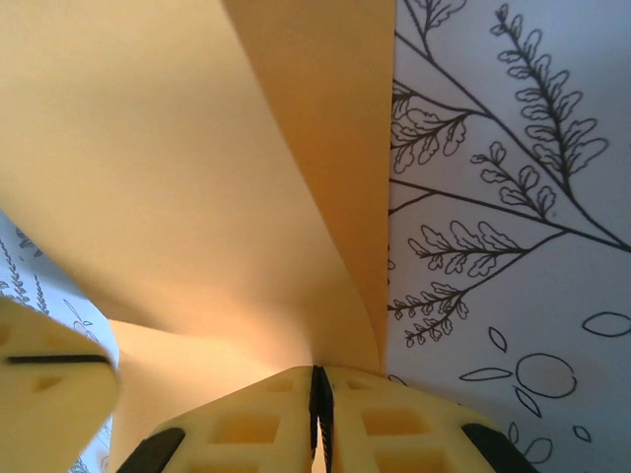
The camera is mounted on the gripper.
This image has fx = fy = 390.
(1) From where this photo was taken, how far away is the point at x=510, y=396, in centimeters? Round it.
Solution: The distance from the camera to the point at x=510, y=396 is 7 centimeters.
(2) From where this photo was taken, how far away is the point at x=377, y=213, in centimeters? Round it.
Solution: The distance from the camera to the point at x=377, y=213 is 7 centimeters.
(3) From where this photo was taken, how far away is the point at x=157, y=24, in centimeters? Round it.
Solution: The distance from the camera to the point at x=157, y=24 is 8 centimeters.
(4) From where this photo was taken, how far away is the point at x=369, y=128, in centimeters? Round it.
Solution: The distance from the camera to the point at x=369, y=128 is 7 centimeters.
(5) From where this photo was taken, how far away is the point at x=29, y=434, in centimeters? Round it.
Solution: The distance from the camera to the point at x=29, y=434 is 8 centimeters.
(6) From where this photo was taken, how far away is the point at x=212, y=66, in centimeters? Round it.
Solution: The distance from the camera to the point at x=212, y=66 is 7 centimeters.
